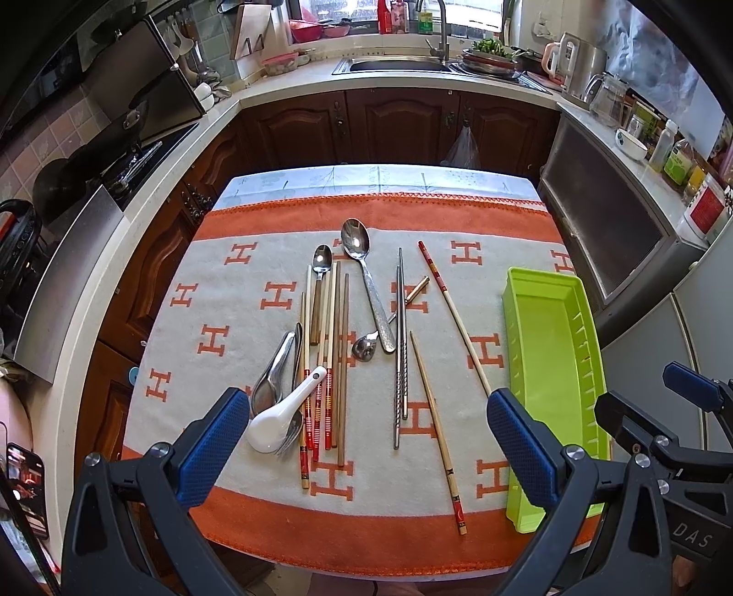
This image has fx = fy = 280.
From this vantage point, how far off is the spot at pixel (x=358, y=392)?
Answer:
29.9 cm
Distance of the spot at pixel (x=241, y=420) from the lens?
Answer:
10.1 cm
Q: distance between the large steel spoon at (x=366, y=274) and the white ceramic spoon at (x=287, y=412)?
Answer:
20.0 cm
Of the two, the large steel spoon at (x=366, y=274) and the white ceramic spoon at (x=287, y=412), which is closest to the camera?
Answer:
The white ceramic spoon
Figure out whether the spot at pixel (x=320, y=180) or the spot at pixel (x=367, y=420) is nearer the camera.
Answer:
The spot at pixel (x=367, y=420)
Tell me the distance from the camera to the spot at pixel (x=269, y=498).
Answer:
24.2 cm
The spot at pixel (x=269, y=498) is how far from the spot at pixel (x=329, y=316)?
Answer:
22.8 cm
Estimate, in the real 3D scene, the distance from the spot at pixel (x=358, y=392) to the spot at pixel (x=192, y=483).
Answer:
24.5 cm
